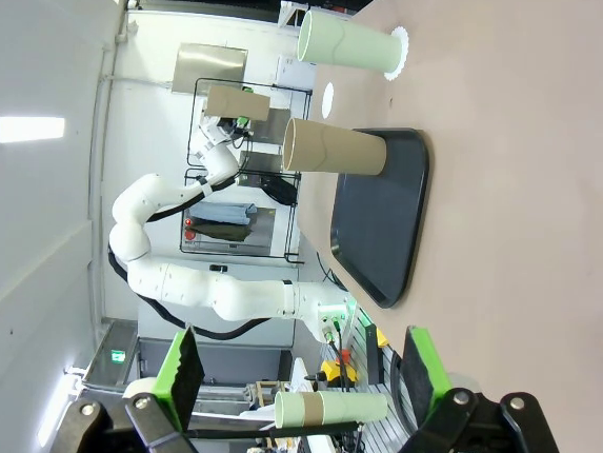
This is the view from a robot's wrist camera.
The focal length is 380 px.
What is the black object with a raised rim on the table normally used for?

It is a tray, which is normally used for carrying or serving items such as food and drinks.

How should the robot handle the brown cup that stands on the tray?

It should grip the cup gently around its sides and keep it upright to avoid crushing or tipping it.

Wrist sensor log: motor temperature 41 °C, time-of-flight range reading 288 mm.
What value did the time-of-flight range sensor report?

The time-of-flight range sensor reported 288 mm.

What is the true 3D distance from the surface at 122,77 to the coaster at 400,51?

413.8 cm

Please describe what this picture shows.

The picture, which is turned on its side, shows a white robotic arm beside a table holding a black tray, a brown cup, a pale green cup and white coasters, with clothes hanging on a rack in the background.

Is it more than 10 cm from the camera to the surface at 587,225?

Yes

